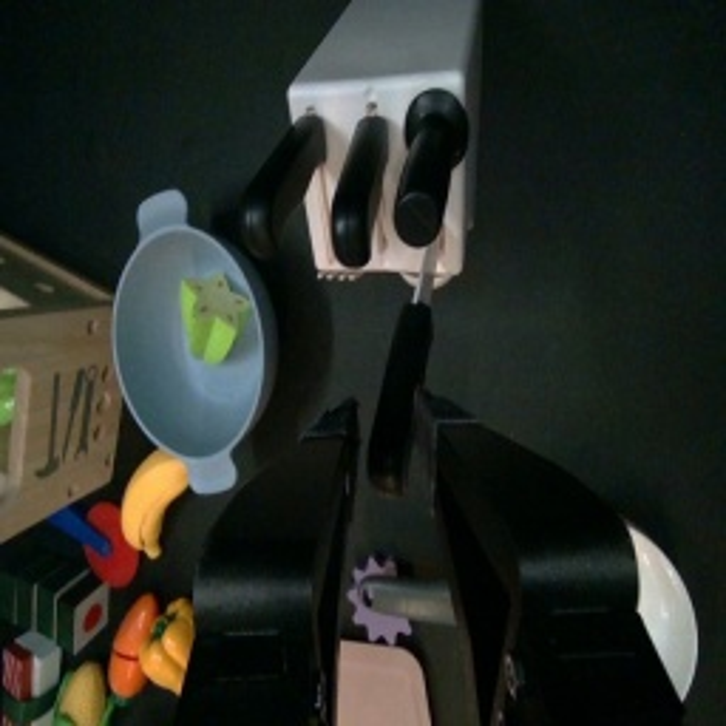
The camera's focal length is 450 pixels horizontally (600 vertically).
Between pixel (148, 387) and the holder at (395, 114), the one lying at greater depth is pixel (148, 387).
